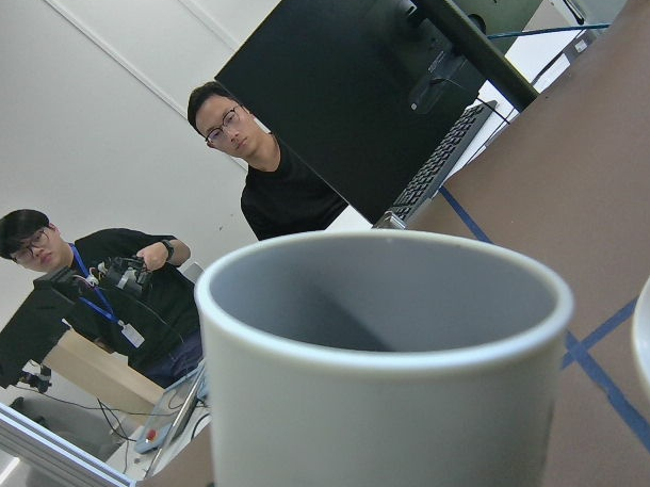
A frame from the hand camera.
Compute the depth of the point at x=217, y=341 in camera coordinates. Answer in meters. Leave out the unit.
0.107
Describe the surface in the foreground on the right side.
A brown tabletop with blue tape lines.
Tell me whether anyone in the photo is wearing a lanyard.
Yes, one person is wearing a blue lanyard.
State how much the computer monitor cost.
Can't tell from the photo.
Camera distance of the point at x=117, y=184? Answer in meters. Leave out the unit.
2.582
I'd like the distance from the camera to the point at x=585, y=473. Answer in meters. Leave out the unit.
0.291
